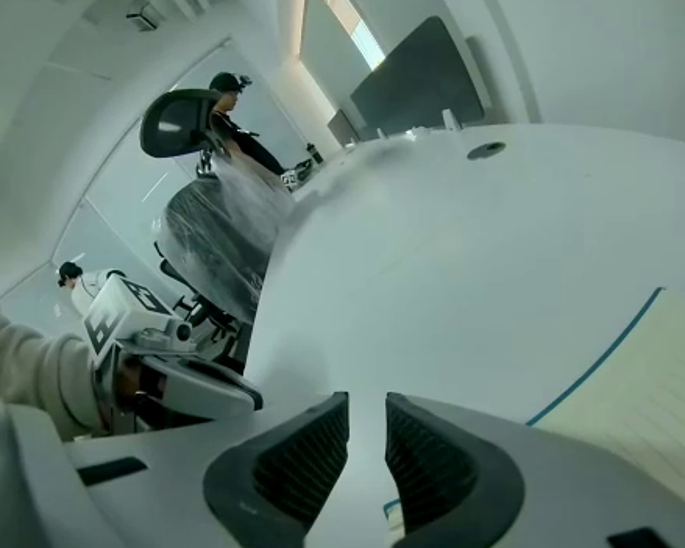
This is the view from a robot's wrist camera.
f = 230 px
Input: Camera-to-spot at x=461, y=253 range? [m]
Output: ~0.209 m
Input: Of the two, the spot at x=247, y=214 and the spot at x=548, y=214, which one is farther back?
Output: The spot at x=247, y=214
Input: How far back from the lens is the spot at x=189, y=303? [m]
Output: ~2.188 m
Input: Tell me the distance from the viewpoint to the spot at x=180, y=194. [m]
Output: ~0.504 m
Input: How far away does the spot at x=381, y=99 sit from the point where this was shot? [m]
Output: ~0.719 m
